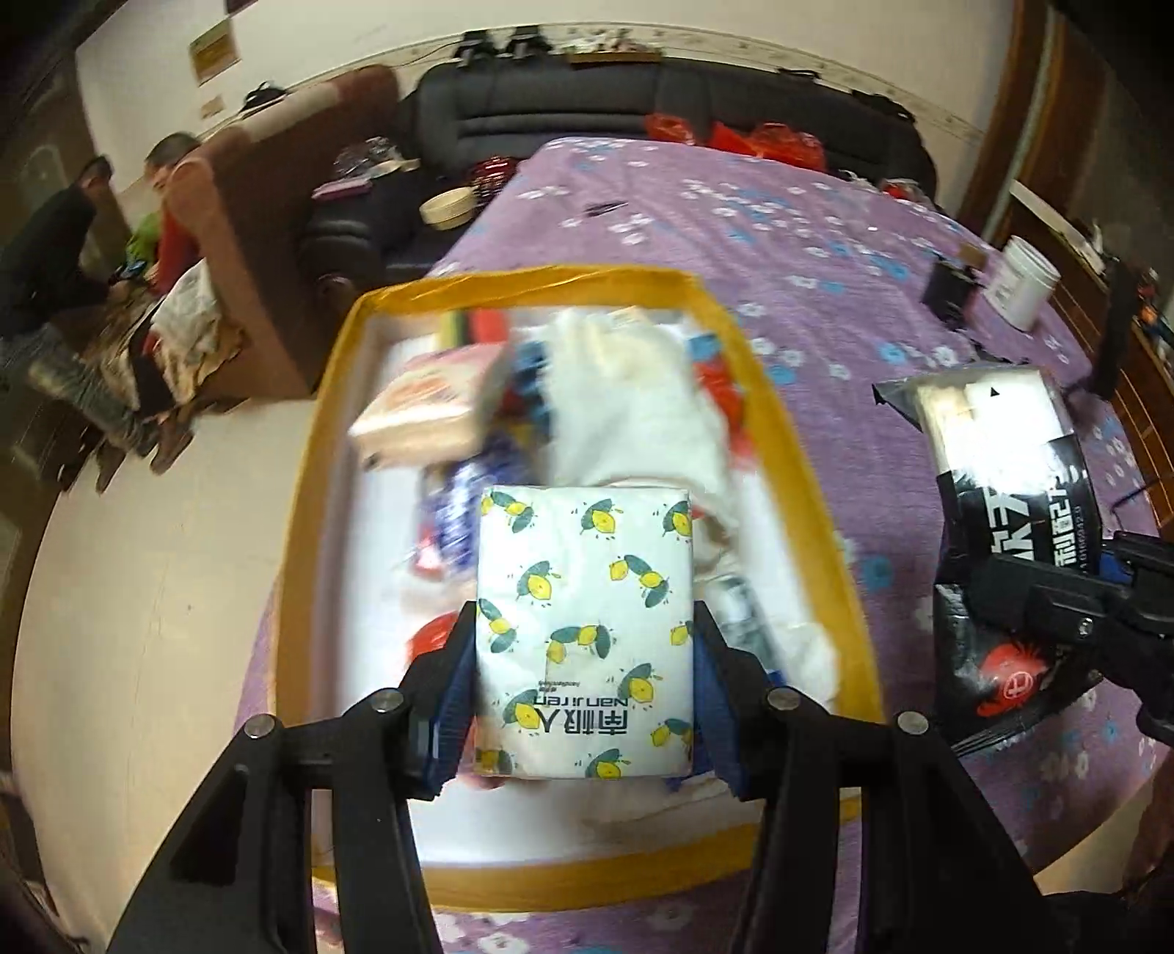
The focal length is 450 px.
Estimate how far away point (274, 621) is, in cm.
14.3
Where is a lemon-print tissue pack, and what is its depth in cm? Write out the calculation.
Pixel: (585, 574)
Edges: (476, 632), (691, 632)
Apparent size = 691 - 476 = 215 px
Actual size ≈ 5.0 cm
Distance = focal length * actual size / apparent size = 450 * 5.0 / 215 = 10.5 cm
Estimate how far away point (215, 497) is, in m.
1.13
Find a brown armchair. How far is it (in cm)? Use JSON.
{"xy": [258, 183], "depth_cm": 71.6}
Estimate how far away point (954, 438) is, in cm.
9.7
